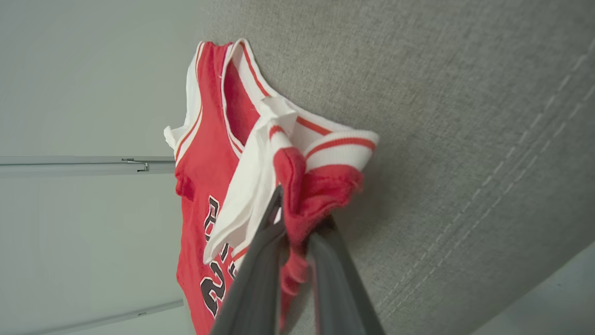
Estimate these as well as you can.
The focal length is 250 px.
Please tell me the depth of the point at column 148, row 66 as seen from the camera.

roughly 0.61 m

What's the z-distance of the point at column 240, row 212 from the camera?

roughly 0.15 m

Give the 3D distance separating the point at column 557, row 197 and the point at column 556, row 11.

roughly 0.05 m

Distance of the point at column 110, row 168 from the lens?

roughly 0.67 m

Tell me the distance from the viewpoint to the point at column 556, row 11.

roughly 0.07 m

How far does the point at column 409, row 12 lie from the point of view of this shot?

roughly 0.09 m

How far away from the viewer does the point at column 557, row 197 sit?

roughly 0.08 m

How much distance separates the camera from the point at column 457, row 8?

roughly 0.08 m

